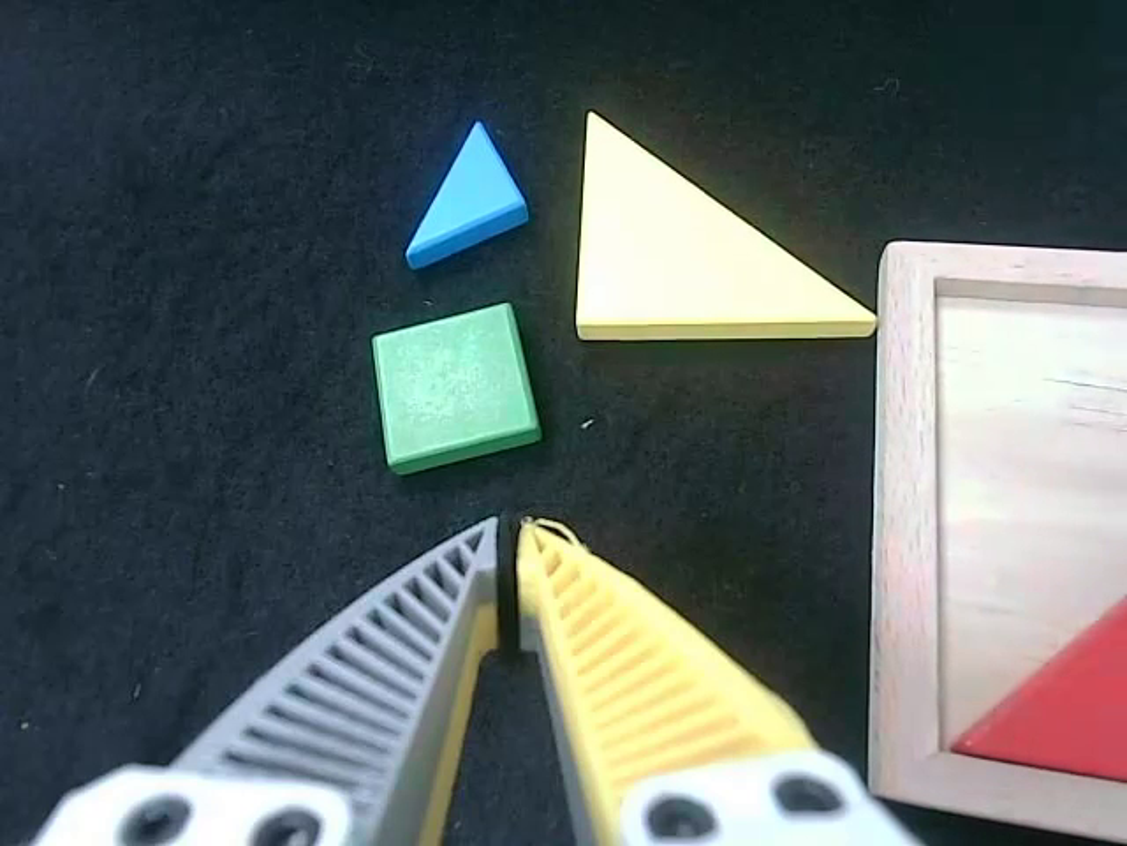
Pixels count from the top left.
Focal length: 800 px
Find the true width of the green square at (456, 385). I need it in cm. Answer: About 3.5 centimeters
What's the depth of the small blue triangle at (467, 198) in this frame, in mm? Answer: About 209 millimeters
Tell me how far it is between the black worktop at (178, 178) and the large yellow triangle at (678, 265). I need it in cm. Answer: About 14.8 centimeters
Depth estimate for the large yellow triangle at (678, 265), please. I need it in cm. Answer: About 19.4 centimeters
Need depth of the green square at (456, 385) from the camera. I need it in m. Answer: About 0.185 meters
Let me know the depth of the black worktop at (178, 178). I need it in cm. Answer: About 23.4 centimeters
